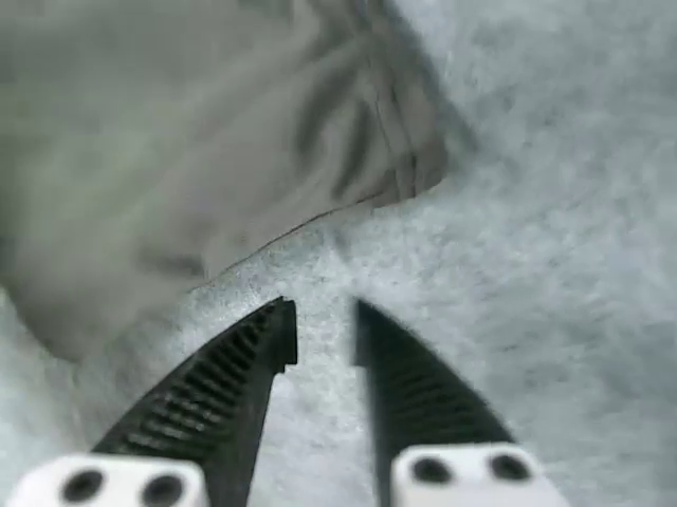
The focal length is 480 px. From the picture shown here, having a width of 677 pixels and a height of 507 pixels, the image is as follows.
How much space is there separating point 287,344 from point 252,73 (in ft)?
0.351

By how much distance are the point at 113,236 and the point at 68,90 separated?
0.212ft

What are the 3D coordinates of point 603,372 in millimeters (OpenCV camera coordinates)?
(93, 43, 166)

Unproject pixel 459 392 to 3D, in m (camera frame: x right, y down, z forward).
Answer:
(0.026, 0.029, 0.097)

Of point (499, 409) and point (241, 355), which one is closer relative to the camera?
point (241, 355)

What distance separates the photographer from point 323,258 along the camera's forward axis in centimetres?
18.6

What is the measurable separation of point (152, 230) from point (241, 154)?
0.052 metres

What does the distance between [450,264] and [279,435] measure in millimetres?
103

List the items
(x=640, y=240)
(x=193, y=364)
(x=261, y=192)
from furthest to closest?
(x=261, y=192) > (x=640, y=240) > (x=193, y=364)

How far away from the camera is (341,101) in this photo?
0.570 ft

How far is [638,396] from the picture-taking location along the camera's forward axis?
16.4 centimetres

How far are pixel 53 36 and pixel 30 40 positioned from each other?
1.2 centimetres

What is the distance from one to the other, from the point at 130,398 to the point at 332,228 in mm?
129

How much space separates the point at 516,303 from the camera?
0.170 meters

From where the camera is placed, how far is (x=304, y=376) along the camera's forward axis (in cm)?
19.7

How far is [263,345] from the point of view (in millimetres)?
113

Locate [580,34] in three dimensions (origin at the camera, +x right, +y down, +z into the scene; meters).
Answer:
(0.078, -0.067, 0.151)

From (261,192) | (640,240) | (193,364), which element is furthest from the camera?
(261,192)

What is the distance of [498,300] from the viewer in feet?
0.562

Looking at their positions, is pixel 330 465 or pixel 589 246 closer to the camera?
pixel 589 246

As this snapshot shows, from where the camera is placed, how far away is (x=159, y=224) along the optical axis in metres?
0.200

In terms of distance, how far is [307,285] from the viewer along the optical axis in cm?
19.0

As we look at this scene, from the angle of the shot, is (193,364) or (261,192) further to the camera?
(261,192)
